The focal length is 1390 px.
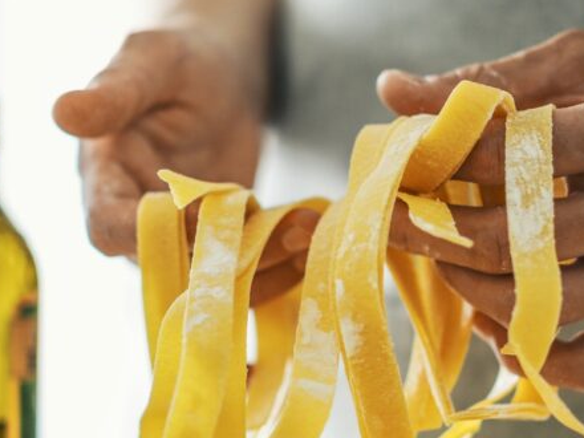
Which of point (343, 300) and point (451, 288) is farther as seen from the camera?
point (451, 288)

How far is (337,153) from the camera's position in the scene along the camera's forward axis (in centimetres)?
102

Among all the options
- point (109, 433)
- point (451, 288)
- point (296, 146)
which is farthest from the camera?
point (109, 433)

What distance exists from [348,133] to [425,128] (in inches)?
16.2

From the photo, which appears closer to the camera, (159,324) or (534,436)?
(159,324)

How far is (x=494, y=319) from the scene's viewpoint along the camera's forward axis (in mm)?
677

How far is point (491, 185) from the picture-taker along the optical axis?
66 centimetres

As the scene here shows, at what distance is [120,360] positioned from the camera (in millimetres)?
2000

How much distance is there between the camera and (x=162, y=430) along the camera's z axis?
583mm

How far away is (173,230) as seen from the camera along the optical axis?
0.66m

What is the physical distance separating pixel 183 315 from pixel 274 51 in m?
0.58

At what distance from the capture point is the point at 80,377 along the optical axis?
2.02 meters

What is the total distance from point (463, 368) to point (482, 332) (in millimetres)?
221

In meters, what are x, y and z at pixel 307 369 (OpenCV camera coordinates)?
(0.01, 0.06, 0.57)

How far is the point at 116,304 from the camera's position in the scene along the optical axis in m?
2.00

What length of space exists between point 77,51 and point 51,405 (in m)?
0.53

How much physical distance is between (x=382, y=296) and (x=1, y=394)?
0.37 m

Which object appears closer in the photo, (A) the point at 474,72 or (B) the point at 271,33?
(A) the point at 474,72

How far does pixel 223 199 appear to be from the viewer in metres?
0.63

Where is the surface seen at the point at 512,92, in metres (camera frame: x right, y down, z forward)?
(0.11, -0.07, 0.72)

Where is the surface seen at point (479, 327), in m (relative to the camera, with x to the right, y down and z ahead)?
(0.10, 0.06, 0.73)

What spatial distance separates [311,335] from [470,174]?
107 mm

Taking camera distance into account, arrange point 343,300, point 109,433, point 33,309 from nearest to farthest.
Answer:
1. point 343,300
2. point 33,309
3. point 109,433
